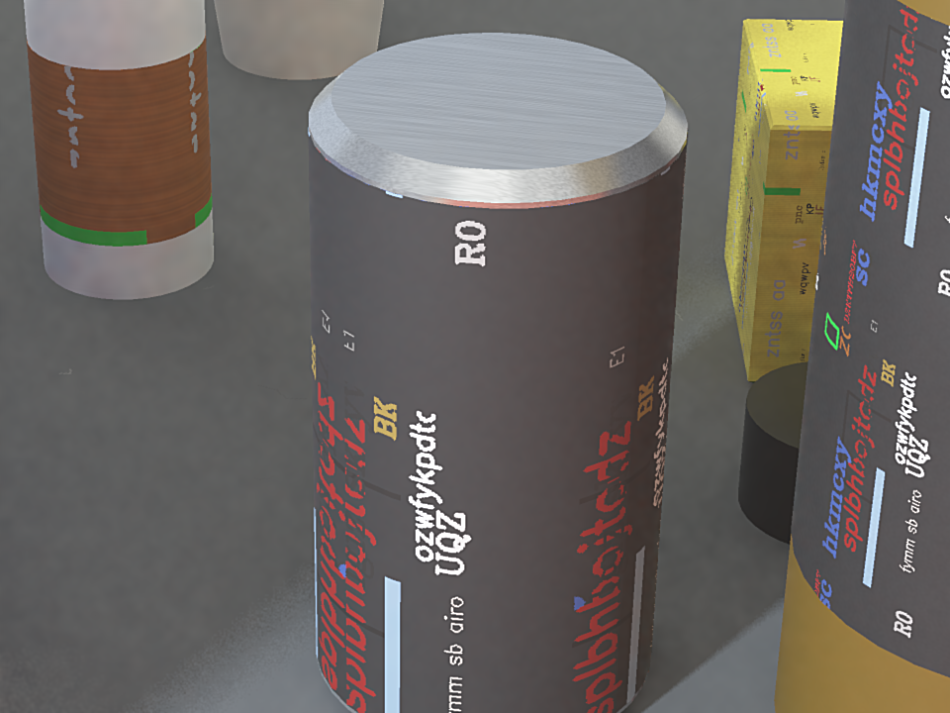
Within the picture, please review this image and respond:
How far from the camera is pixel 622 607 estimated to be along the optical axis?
1.477ft

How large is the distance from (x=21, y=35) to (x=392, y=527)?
1.210ft

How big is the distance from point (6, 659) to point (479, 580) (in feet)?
0.351

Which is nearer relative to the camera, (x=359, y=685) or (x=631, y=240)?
(x=631, y=240)

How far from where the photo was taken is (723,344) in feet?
1.956

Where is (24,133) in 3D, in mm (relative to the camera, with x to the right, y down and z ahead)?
(-128, -63, 693)

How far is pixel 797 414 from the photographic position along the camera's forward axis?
52.1 cm

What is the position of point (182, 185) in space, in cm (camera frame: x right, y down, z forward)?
(-7.2, -4.2, 60.2)

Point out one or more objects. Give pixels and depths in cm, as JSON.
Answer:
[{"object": "can", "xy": [491, 372], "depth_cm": 41.2}]

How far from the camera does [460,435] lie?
0.418 meters

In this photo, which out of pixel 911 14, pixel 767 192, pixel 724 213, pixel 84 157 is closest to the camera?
pixel 911 14

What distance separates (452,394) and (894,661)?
0.295 ft

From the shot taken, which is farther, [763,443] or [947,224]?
[763,443]

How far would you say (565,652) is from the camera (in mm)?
445

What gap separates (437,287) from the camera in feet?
1.330

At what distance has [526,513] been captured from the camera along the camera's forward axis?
0.427 metres

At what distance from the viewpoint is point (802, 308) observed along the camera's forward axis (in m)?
0.569

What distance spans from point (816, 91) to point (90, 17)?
0.171 metres
